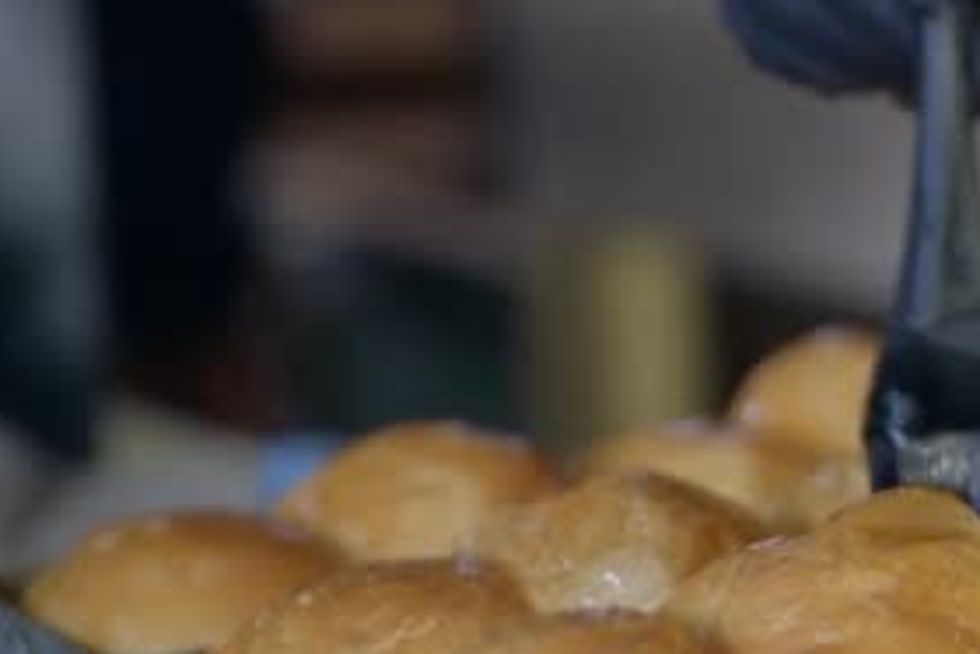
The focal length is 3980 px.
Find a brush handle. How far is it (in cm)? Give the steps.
Position in the image: (946, 183)
Edge pixels: (939, 327), (946, 5)
Size in pixels = sqrt((946 - 939)**2 + (327 - 5)**2) = 322 px
True size ~ 7.2 cm
Distance from the camera = focal length * true size / size in pixels = 3980 * 7.2 / 322 = 89.0 cm
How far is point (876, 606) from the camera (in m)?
0.796
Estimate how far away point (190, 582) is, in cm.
91.6
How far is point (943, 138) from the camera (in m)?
0.878
